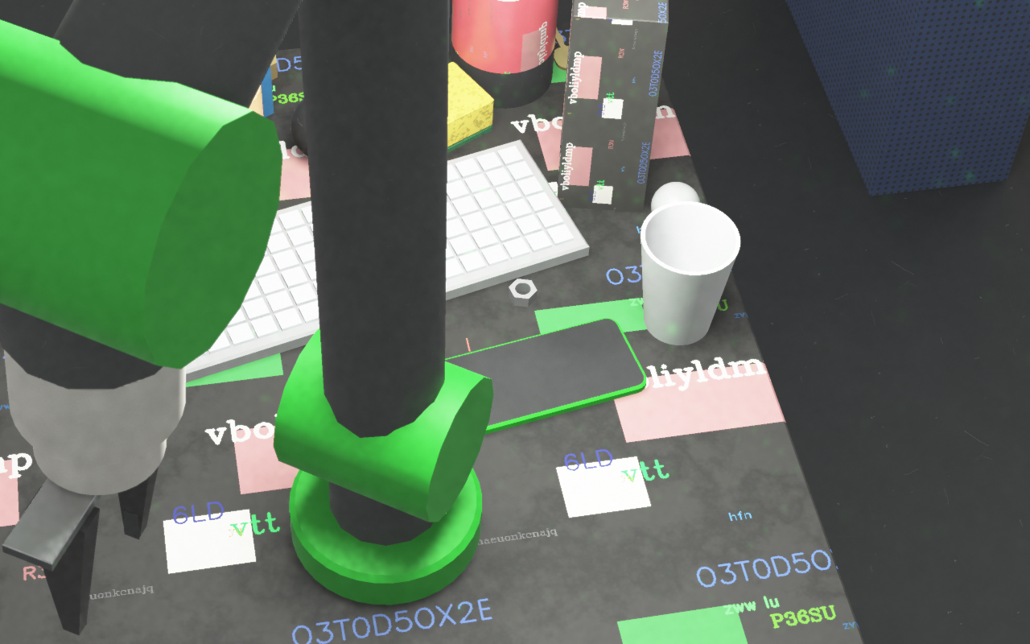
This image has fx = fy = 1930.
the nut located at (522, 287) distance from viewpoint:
1.50 m
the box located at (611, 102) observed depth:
1.48 m
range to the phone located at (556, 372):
1.45 m
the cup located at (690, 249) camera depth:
1.48 m
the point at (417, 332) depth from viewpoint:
1.15 m
